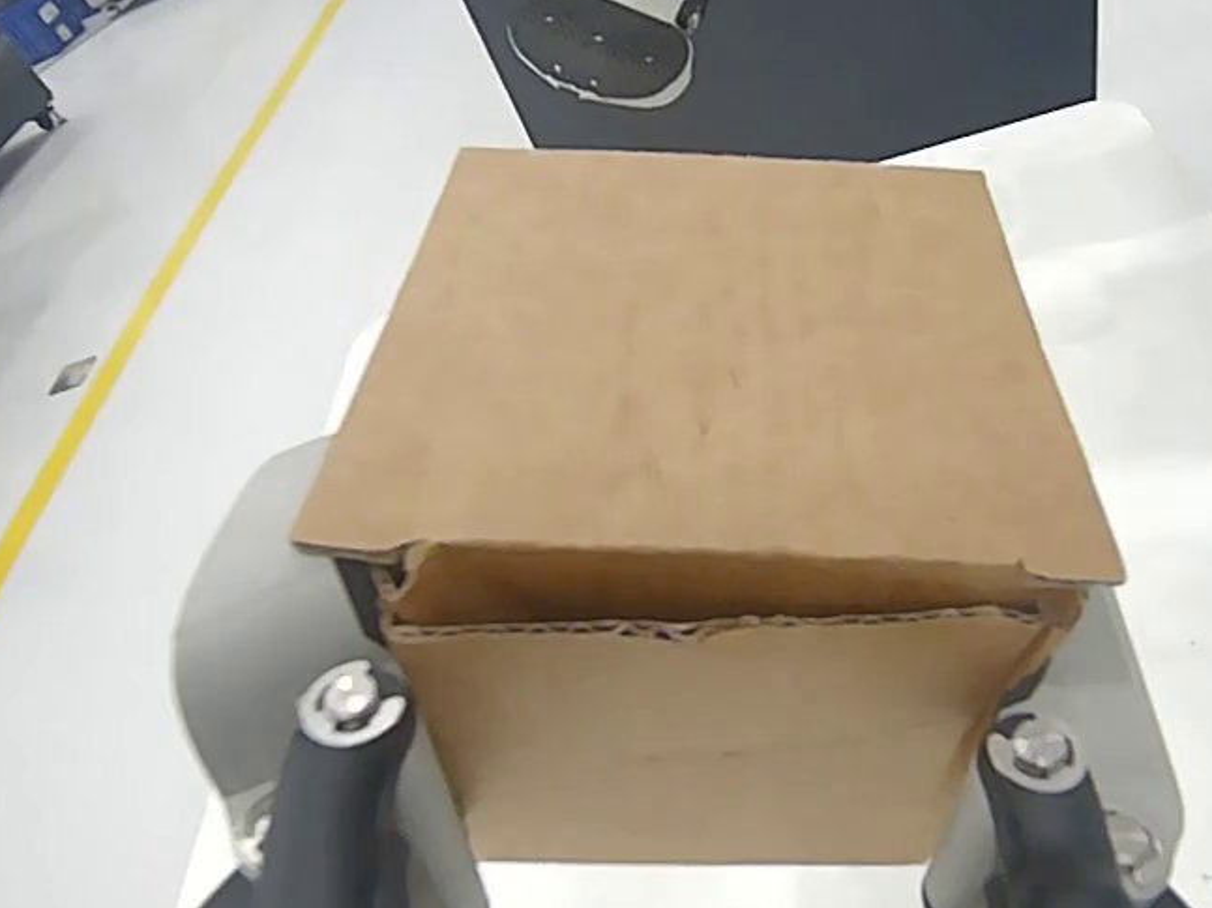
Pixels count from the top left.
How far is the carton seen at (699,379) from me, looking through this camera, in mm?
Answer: 108 mm
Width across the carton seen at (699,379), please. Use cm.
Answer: 8.7 cm
